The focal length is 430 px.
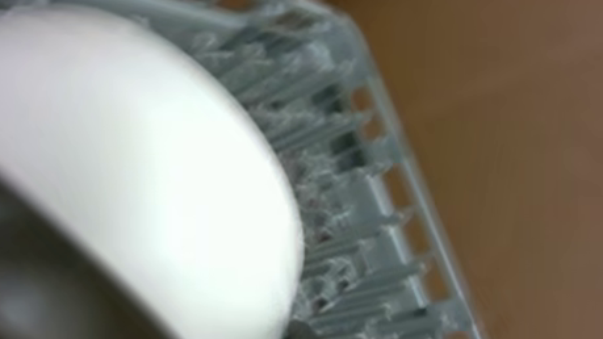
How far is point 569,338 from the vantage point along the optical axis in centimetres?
47.8

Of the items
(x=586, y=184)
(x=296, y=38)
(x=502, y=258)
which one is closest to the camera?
(x=296, y=38)

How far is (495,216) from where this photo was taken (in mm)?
506

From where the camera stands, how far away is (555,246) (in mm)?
480

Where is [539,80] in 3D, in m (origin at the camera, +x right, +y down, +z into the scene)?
(0.253, -0.095, 0.483)

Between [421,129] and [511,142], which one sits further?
[421,129]

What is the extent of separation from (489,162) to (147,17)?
403 mm

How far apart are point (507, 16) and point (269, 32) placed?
29.5 cm

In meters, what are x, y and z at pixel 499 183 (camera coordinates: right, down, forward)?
(0.223, 0.016, 0.503)

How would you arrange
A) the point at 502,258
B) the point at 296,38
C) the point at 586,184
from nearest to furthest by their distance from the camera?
the point at 296,38 < the point at 586,184 < the point at 502,258

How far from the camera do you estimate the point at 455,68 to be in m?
0.52

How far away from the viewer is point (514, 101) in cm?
49.4

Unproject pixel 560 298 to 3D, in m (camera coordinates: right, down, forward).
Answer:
(0.280, 0.141, 0.481)

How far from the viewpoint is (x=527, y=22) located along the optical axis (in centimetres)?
49.0

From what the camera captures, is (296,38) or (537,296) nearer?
(296,38)

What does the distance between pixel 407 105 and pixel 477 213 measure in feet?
0.50

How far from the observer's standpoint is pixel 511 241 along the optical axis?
1.639 feet

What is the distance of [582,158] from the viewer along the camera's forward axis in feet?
1.53

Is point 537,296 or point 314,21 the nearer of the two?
point 314,21

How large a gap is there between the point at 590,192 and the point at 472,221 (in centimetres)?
11.7

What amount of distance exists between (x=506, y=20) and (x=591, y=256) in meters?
0.27

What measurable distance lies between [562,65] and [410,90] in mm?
156

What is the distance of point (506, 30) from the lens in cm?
49.9
